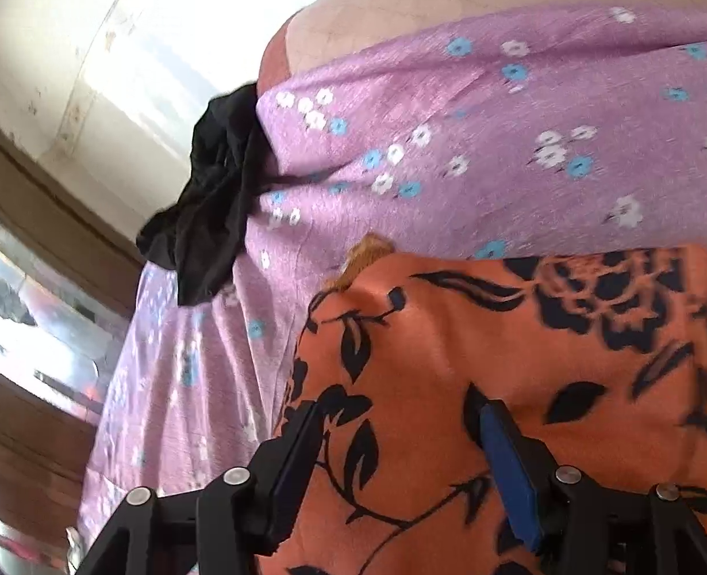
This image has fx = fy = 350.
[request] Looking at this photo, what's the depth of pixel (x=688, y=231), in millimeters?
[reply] 120
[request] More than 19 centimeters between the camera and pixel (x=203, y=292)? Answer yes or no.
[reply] yes
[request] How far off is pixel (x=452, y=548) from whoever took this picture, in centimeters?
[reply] 7.7
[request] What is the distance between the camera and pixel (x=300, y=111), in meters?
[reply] 0.387
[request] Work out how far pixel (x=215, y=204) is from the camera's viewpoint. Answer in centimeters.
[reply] 45.1
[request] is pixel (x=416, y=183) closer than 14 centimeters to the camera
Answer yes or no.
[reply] no
